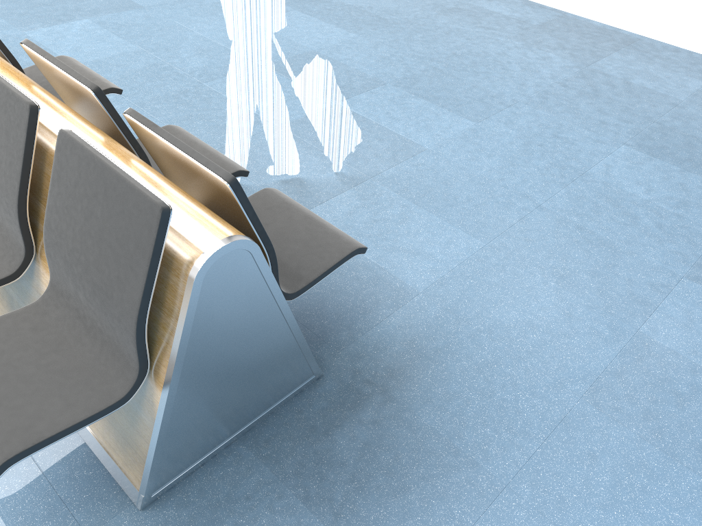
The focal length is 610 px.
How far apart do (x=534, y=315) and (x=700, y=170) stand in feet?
5.87

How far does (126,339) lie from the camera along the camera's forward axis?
61.3 inches

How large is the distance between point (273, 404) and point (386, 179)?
155cm

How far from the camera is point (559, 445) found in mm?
2015

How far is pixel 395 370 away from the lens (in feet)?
7.26

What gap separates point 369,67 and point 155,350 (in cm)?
325

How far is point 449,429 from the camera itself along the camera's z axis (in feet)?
6.67

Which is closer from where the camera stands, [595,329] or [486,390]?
[486,390]

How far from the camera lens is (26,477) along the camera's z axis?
180 cm

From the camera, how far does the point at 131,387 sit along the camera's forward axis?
62.6 inches

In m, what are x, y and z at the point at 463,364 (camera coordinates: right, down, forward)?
(0.42, 0.38, 2.26)

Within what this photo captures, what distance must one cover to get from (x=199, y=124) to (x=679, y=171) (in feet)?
9.09

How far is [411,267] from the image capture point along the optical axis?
2665mm

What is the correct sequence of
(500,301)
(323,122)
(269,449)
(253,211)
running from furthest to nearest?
(323,122) → (500,301) → (269,449) → (253,211)

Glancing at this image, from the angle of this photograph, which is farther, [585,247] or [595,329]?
[585,247]

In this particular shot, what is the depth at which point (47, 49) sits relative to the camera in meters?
4.18

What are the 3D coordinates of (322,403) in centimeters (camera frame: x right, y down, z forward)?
(-10, 48, 208)

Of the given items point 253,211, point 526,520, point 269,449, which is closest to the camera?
point 253,211

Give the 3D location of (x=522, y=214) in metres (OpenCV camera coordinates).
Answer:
(0.85, -0.24, 3.04)

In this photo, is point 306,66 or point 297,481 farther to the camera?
point 306,66

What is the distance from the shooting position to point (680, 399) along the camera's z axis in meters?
2.20

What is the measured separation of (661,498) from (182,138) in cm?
221

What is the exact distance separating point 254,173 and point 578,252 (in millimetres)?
1649
